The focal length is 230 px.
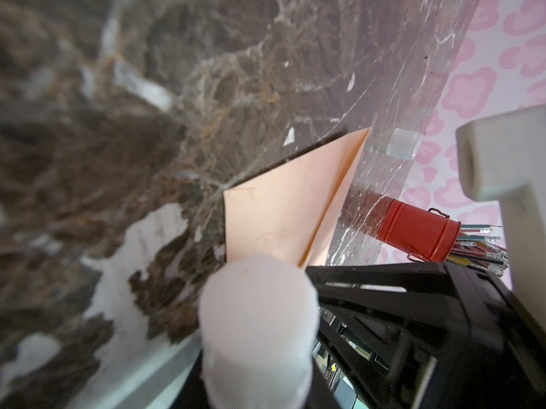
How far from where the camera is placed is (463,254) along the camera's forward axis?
428 mm

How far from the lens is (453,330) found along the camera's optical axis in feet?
0.296

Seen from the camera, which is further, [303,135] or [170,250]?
[303,135]

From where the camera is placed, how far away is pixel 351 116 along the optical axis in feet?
0.429

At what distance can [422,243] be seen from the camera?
0.460 metres

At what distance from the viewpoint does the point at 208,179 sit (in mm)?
61

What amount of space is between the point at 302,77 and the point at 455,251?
19.23 inches

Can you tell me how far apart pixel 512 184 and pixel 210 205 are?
0.111 metres

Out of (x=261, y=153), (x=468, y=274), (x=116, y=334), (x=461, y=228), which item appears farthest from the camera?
(x=461, y=228)

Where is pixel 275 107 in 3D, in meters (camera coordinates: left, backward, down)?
(0.000, -0.074, -0.029)

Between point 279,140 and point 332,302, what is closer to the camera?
point 279,140

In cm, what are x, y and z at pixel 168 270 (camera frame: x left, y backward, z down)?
(2.9, -6.1, 1.7)

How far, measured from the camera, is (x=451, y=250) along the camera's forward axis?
43.9 centimetres

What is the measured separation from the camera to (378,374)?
0.118m

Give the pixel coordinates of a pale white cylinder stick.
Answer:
[258,319]

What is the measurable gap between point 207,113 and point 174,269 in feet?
0.132

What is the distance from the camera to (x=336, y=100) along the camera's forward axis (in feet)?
0.353

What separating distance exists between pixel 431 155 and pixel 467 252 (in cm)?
25.8

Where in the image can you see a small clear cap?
(403, 144)
